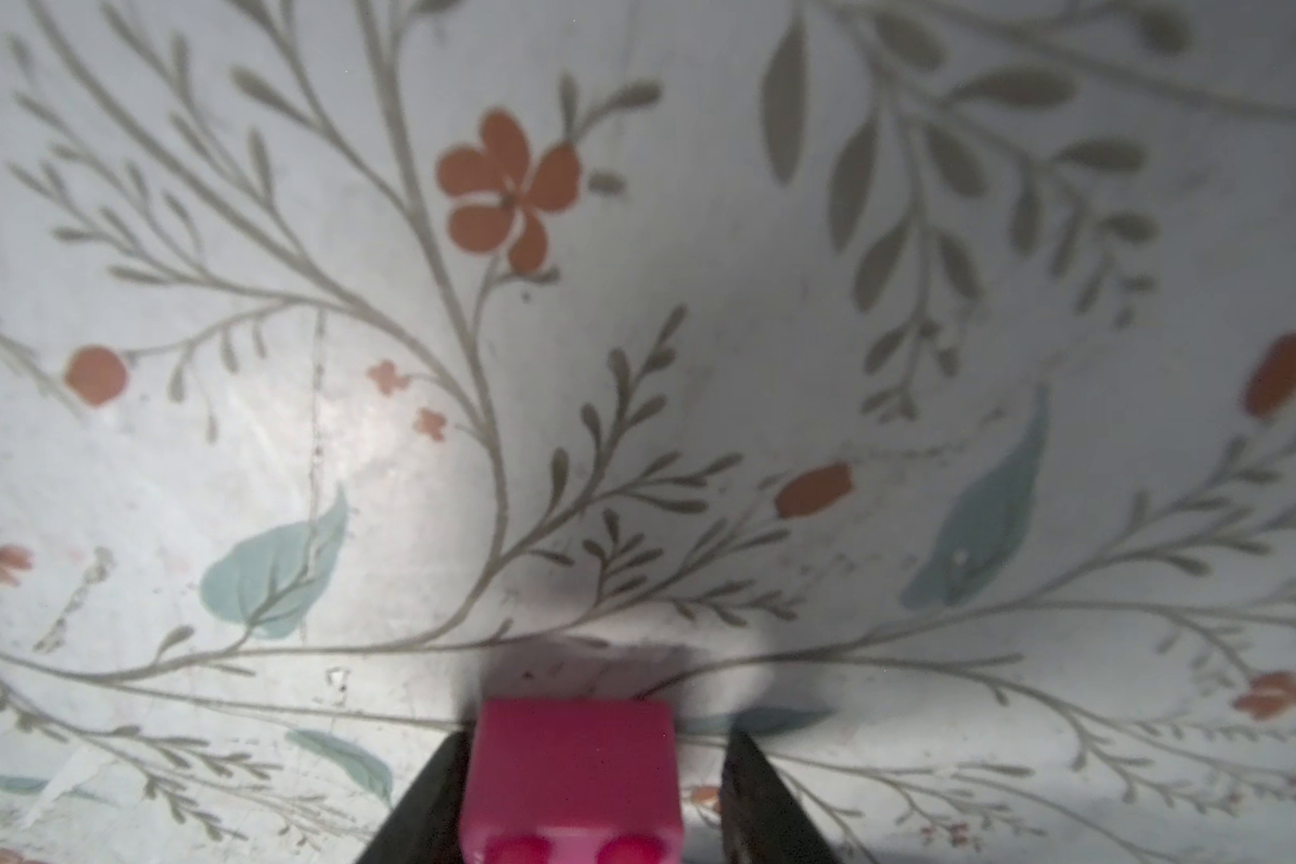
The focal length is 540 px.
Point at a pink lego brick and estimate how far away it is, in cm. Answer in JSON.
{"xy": [569, 819], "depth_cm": 7.6}
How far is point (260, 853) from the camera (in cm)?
12.0
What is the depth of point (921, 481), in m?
0.067
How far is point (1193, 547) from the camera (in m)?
0.072
